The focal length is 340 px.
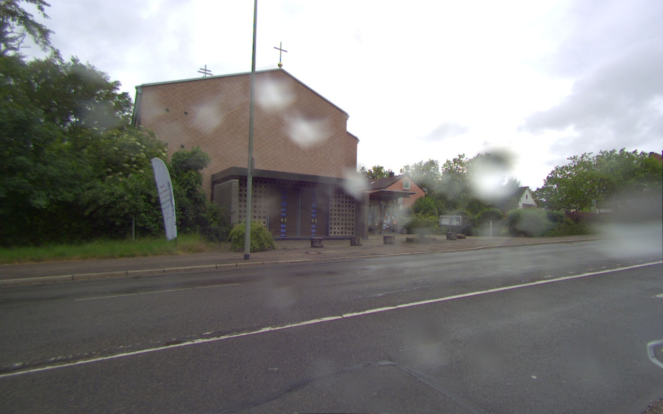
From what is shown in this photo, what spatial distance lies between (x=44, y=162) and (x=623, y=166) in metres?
68.0

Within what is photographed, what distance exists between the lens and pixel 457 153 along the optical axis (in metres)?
71.8

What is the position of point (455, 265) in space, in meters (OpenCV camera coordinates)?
(3.53, 1.55, 9.88)

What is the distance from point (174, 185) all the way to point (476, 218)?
76.0 feet

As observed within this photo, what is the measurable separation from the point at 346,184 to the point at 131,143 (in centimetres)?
1330

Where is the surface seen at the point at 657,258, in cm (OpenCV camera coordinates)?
(1033, 150, 1086)

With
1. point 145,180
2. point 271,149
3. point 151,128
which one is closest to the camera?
point 145,180

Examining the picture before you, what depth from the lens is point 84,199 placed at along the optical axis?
1405cm

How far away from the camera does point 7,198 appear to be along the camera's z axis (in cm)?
1234

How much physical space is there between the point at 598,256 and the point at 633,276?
170 inches

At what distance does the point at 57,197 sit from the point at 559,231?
3186 centimetres

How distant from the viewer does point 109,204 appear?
14248mm

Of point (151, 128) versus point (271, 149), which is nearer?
point (151, 128)

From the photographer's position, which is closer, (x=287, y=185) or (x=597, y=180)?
(x=287, y=185)

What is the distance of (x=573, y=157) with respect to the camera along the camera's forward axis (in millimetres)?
55872

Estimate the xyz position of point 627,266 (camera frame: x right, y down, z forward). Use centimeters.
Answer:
(805, 150, 932)

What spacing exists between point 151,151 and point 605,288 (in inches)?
712

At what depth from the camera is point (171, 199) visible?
1323 centimetres

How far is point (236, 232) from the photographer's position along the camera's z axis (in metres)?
14.2

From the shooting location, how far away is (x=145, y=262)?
33.9 ft

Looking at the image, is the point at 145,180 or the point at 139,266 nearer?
the point at 139,266

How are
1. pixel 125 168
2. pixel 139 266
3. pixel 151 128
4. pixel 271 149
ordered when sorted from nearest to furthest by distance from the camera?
pixel 139 266, pixel 125 168, pixel 151 128, pixel 271 149

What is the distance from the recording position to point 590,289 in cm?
643
